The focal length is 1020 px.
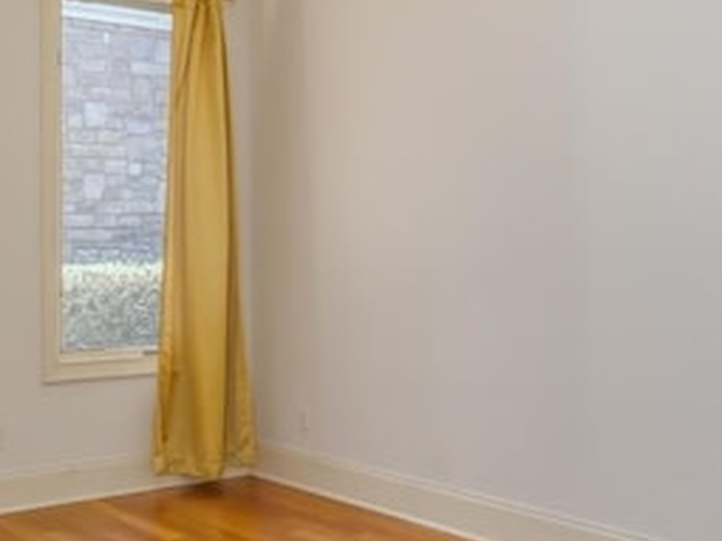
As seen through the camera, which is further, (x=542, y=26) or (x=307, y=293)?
(x=307, y=293)

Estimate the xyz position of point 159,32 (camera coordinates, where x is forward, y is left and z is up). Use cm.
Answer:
(503, 101, 120)

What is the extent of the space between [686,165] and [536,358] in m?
0.91

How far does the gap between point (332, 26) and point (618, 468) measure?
7.93ft

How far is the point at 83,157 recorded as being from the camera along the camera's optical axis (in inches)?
187

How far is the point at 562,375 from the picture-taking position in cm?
387

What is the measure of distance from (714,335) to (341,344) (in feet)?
6.09

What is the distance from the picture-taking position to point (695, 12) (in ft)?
11.4

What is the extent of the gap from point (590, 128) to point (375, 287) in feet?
4.24

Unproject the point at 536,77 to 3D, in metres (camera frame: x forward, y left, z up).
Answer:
(3.96, -0.65, 0.73)

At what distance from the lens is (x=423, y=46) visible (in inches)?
174

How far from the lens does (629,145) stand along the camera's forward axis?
365 cm

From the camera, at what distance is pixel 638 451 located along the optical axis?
3.63 meters

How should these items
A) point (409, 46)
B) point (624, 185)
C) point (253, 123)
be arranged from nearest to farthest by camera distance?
point (624, 185), point (409, 46), point (253, 123)

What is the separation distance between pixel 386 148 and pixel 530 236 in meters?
0.91

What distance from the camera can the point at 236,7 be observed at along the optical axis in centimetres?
530

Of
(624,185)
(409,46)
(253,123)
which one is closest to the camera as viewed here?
(624,185)

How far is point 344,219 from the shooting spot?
15.7 feet

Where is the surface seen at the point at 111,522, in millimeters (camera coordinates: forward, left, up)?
(4272, 1067, -1076)

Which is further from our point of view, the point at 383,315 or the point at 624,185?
the point at 383,315

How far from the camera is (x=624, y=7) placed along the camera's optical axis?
3667 millimetres

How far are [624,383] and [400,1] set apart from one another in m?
1.93

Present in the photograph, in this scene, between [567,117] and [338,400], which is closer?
[567,117]
